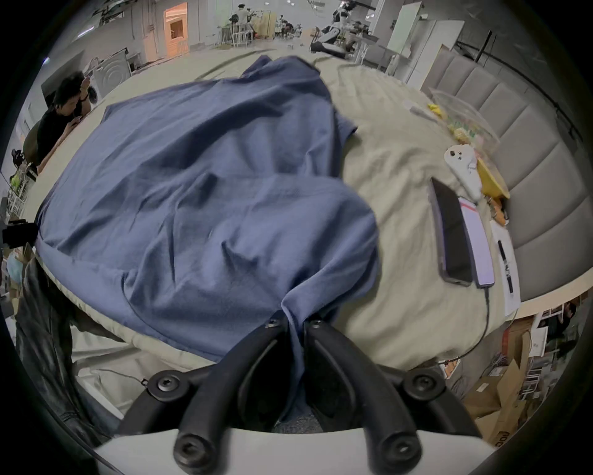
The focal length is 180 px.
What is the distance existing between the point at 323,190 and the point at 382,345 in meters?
0.149

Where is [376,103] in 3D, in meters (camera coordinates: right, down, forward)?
(0.193, -0.325, 0.314)

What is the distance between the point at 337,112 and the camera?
241 millimetres

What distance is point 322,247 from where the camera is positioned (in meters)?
0.130

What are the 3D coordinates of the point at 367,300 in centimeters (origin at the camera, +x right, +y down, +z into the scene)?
(6.2, 5.5, 13.9)

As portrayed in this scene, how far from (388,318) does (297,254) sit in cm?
10.4

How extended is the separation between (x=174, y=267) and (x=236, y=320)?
69mm

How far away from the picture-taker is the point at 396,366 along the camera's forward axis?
117 mm

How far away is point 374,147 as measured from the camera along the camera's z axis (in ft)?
0.744

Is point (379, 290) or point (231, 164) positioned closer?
point (379, 290)

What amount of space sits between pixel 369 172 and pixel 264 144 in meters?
0.132

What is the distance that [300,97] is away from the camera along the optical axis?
216 mm

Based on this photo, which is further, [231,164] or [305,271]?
[231,164]

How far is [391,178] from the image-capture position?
0.205 m

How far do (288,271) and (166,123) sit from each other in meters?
0.300

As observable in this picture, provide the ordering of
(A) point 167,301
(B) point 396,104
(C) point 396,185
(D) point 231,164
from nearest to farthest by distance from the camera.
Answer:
(A) point 167,301 → (D) point 231,164 → (C) point 396,185 → (B) point 396,104

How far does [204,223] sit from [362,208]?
0.141 m

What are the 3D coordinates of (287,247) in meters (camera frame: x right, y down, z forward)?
(-0.007, 0.007, 0.127)

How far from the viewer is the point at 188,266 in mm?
124

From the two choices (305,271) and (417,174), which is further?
(417,174)

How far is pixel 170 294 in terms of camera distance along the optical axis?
111mm

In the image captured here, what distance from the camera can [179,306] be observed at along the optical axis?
0.109 meters

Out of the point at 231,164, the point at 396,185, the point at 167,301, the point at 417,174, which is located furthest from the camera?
the point at 417,174
